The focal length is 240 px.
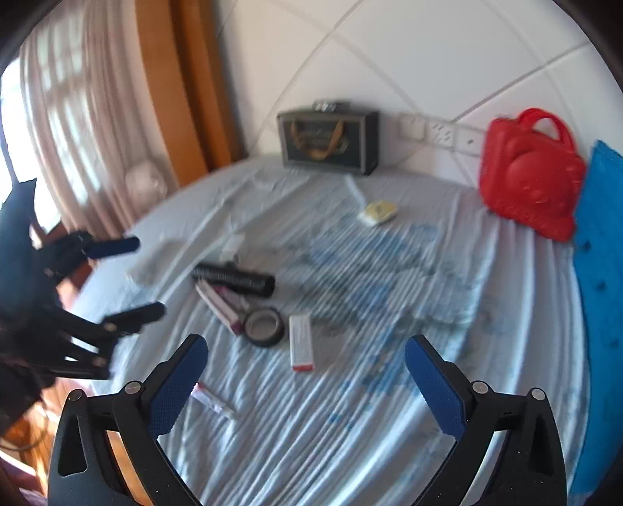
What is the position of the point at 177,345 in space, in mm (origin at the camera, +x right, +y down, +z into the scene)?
(-187, 115, 297)

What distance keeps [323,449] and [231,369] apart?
0.483ft

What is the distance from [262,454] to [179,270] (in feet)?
1.141

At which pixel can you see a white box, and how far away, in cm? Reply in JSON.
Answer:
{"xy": [301, 343], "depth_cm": 27.7}

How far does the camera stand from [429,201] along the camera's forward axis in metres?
0.491

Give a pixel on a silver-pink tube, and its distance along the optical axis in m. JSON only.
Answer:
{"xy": [220, 308], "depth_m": 0.316}

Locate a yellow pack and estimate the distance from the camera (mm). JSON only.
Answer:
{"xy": [380, 212], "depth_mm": 448}

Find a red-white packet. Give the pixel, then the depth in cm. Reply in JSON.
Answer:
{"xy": [212, 401], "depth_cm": 23.7}

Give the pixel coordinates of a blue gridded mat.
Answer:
(600,273)

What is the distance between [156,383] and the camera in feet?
0.216

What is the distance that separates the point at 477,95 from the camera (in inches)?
14.48

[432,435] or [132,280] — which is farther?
[132,280]

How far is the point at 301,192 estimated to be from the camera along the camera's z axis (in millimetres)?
572

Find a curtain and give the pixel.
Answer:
(78, 117)

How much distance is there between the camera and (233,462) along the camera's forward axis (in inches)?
7.28

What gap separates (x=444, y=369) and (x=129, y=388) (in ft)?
0.383

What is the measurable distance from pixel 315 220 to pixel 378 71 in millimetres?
464

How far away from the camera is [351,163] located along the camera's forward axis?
594 mm

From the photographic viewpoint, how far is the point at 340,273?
14.46 inches

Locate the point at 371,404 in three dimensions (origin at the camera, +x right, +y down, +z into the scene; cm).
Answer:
(6.9, 15.1, 22.3)

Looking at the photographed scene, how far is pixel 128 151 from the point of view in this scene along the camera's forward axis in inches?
44.07

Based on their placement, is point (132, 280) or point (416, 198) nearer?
point (132, 280)

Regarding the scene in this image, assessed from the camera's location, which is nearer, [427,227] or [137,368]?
[137,368]
